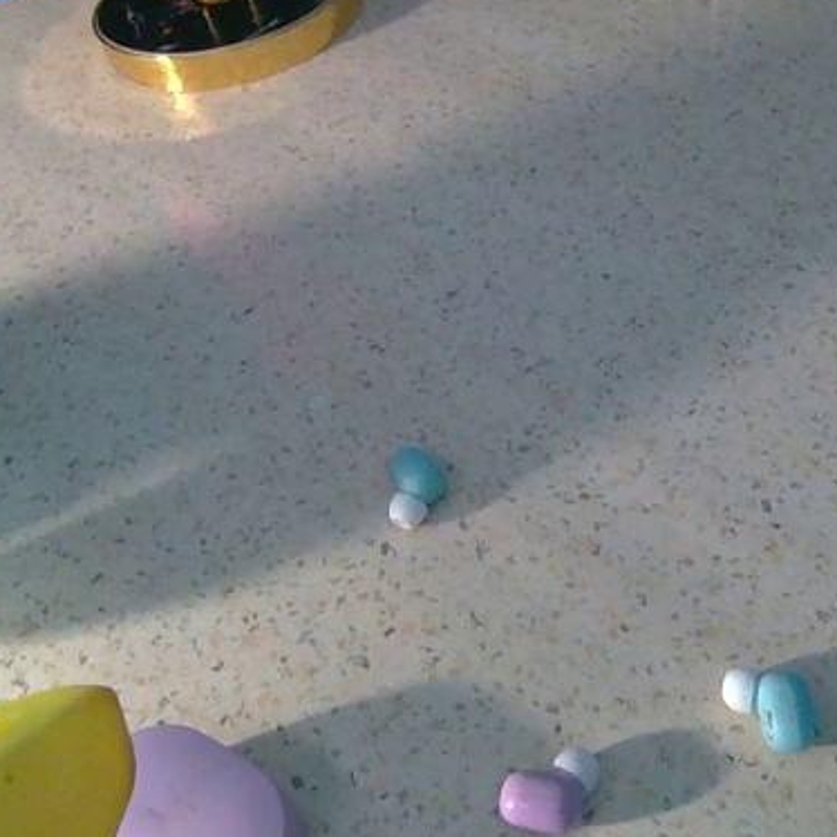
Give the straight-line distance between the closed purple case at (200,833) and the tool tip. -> 6.2 in
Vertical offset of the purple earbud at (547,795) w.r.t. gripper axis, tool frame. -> 4.4 in down
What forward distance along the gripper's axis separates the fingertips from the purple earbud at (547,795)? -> 3.4 in
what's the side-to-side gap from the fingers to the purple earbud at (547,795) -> 0.1 in to the left
